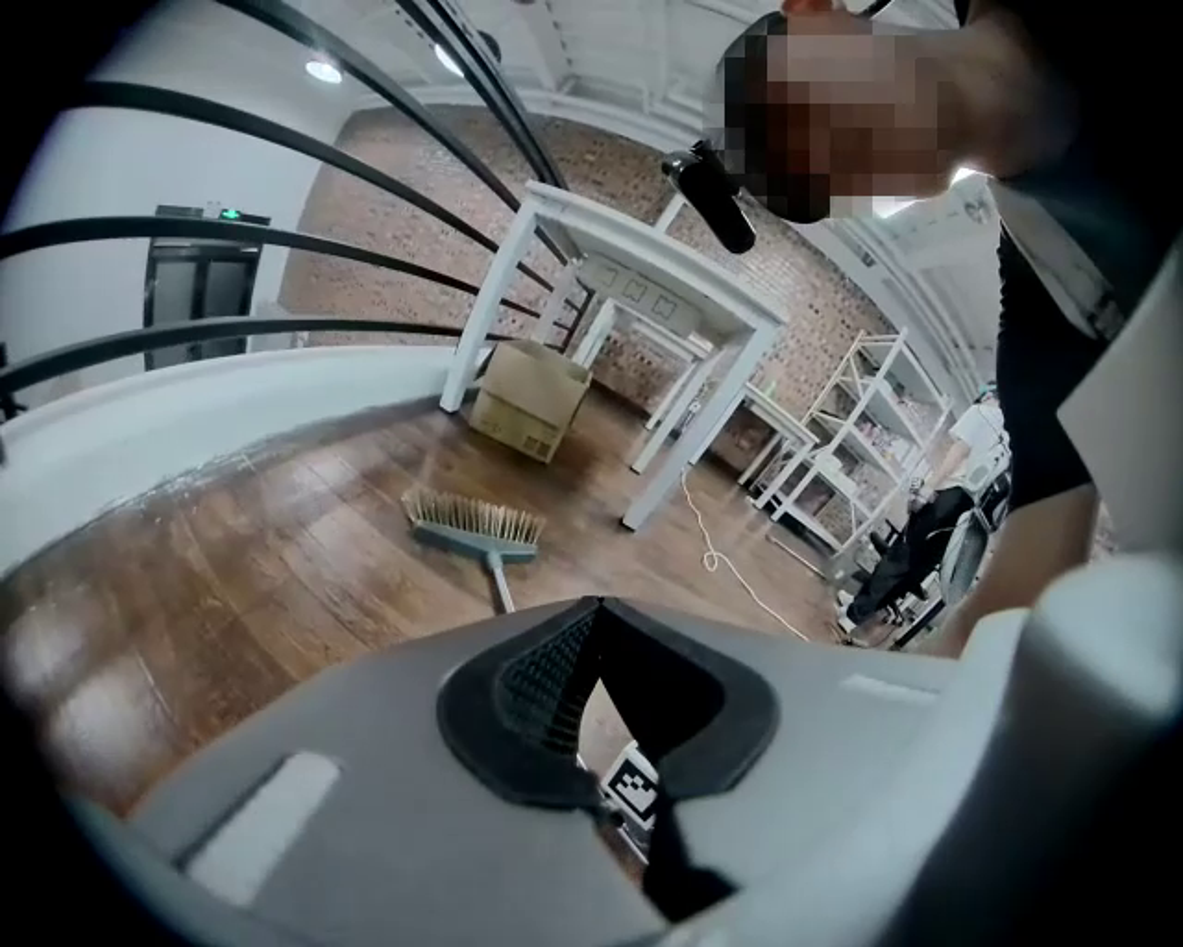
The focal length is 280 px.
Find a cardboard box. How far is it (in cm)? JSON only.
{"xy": [525, 400], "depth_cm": 70.7}
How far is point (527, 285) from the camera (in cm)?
189.3
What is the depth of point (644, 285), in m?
0.727
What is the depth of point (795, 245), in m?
1.431
